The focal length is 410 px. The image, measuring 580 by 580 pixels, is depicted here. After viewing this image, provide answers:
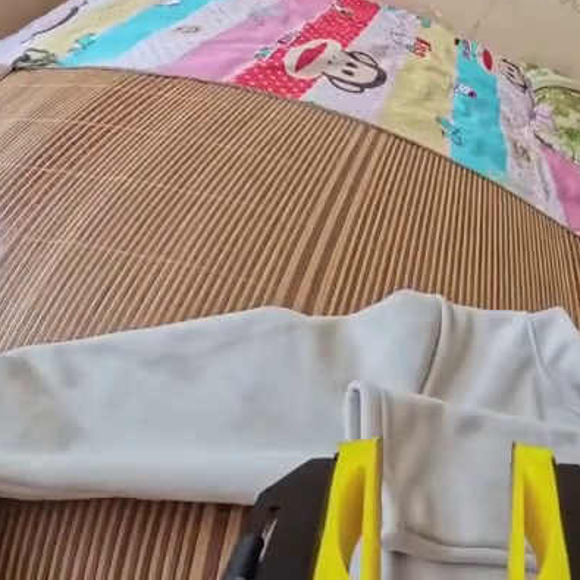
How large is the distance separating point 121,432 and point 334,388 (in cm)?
16.3

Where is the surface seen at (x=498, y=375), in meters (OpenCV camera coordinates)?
(0.197, 0.074, 0.357)

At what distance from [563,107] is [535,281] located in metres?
0.77

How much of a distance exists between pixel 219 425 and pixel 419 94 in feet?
2.47

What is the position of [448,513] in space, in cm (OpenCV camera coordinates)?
(11.6, 16.7, 26.5)

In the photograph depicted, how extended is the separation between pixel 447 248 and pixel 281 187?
206 millimetres

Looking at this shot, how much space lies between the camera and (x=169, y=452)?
265 mm

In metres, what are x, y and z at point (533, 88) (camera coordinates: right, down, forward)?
(0.619, -0.648, 1.056)

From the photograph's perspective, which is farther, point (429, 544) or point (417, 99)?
point (417, 99)

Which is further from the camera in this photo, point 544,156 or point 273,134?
point 544,156

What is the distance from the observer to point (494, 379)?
0.35m

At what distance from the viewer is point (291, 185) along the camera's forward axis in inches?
19.85

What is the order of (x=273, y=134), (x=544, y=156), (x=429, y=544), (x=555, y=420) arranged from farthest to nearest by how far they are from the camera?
(x=544, y=156), (x=273, y=134), (x=555, y=420), (x=429, y=544)

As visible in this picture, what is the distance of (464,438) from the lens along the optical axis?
1.013 ft

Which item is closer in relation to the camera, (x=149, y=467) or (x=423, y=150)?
(x=149, y=467)

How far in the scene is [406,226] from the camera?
0.49m

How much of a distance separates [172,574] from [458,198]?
1.811 ft

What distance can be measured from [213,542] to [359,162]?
0.48 metres

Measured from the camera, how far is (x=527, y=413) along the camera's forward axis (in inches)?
13.27

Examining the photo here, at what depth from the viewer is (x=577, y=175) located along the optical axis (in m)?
0.81

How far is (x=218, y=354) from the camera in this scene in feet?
1.07

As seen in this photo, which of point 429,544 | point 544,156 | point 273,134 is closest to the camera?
point 429,544

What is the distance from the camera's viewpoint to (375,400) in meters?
0.30
